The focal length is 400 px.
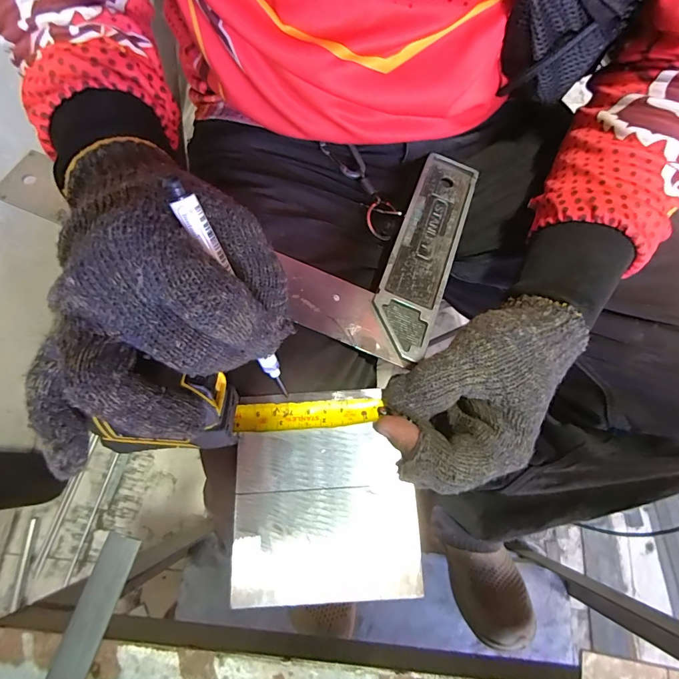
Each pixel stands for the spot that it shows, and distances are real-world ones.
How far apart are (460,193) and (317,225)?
0.13 metres

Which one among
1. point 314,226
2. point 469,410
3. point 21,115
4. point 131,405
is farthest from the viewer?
point 21,115

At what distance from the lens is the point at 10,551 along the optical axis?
0.77m

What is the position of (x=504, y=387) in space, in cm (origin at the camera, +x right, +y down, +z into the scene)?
(9.0, 2.6, 21.8)

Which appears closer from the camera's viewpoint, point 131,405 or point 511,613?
point 131,405

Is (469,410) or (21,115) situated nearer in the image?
(469,410)

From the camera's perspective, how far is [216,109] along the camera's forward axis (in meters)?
0.35

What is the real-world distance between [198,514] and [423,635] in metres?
0.45

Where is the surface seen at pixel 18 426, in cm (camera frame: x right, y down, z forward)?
(-63.4, 17.2, 79.3)

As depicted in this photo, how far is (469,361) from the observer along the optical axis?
8.52 inches

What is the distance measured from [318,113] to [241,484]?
25.8cm

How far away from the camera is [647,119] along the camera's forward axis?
25.9 cm

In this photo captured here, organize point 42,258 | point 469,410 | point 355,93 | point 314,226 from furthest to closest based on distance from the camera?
1. point 42,258
2. point 314,226
3. point 355,93
4. point 469,410

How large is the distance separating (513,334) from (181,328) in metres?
0.17

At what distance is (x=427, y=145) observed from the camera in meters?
0.33

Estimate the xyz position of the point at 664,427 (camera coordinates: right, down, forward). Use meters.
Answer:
(0.261, 0.070, 0.322)

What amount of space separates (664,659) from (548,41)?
99.5cm

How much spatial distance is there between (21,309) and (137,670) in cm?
75.3

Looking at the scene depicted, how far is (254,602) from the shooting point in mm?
208

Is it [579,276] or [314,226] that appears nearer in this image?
[579,276]

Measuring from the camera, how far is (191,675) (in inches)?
10.45

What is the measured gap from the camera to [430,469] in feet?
0.69

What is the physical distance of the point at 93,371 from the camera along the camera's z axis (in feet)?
0.53
